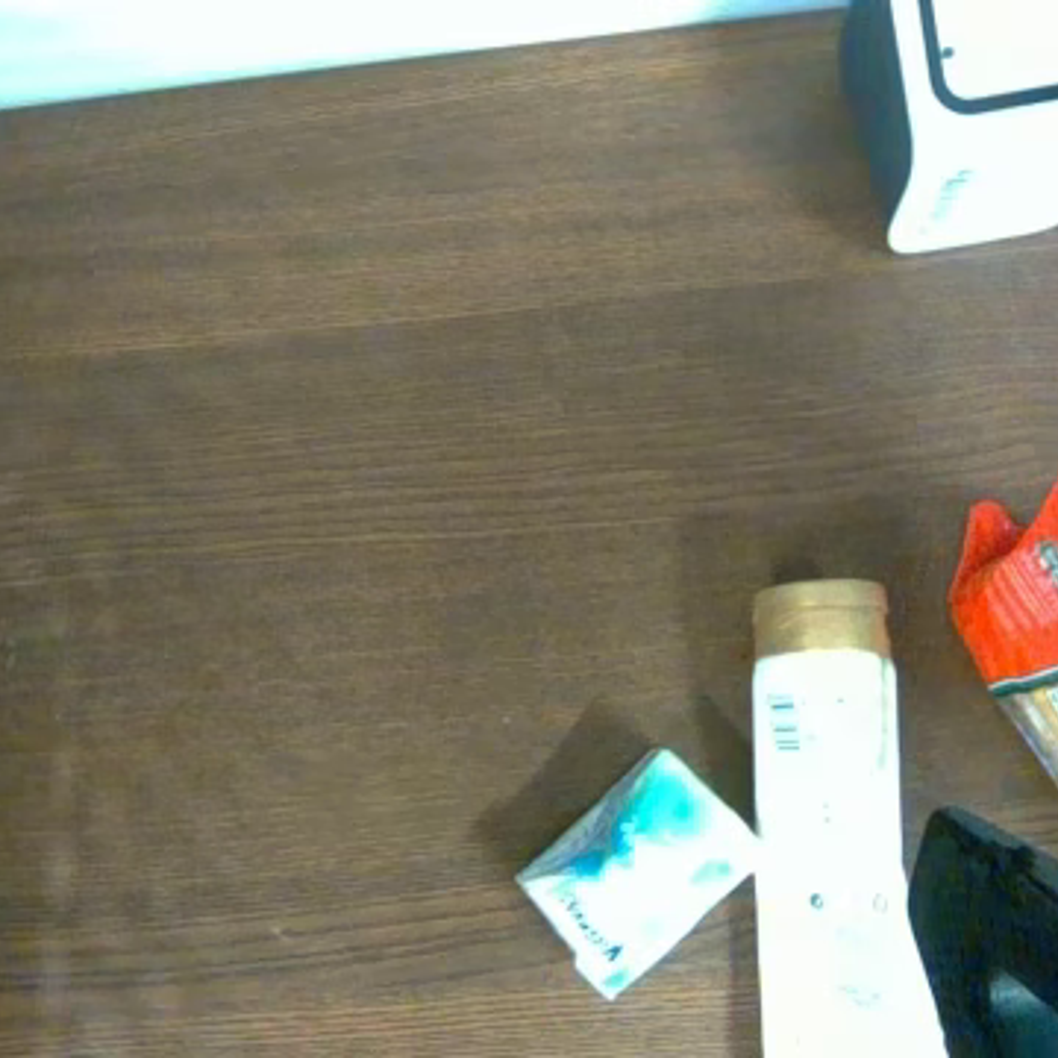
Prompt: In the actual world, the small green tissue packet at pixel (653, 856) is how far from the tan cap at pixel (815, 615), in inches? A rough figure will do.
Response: 4 inches.

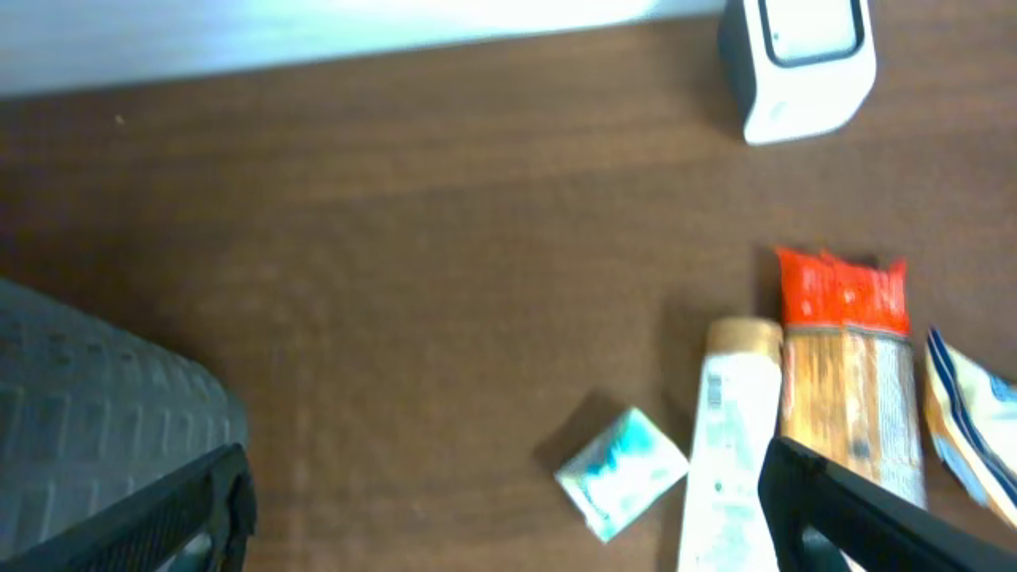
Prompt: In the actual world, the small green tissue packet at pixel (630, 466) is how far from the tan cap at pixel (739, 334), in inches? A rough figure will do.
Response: 5 inches.

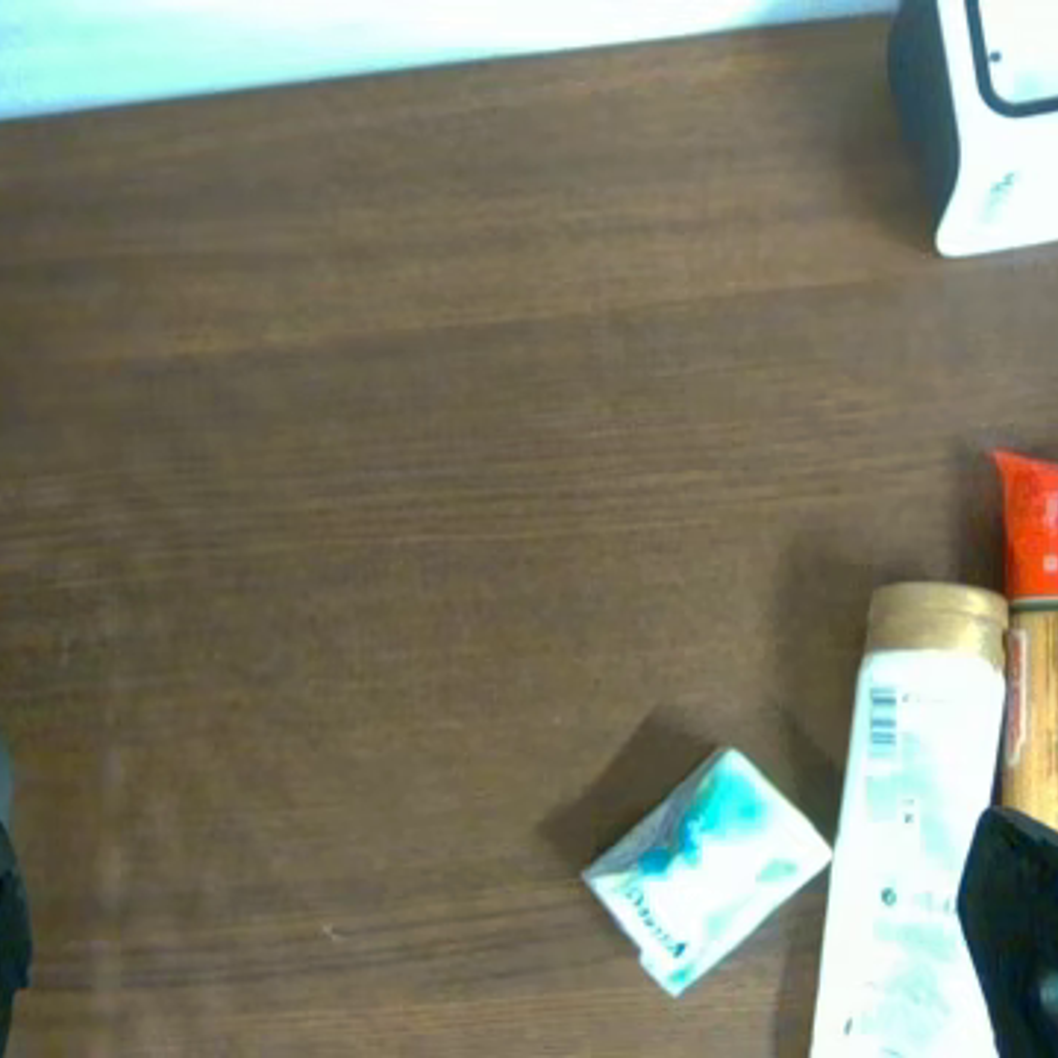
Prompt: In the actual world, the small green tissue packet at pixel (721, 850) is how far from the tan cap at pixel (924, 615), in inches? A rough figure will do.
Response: 4 inches.

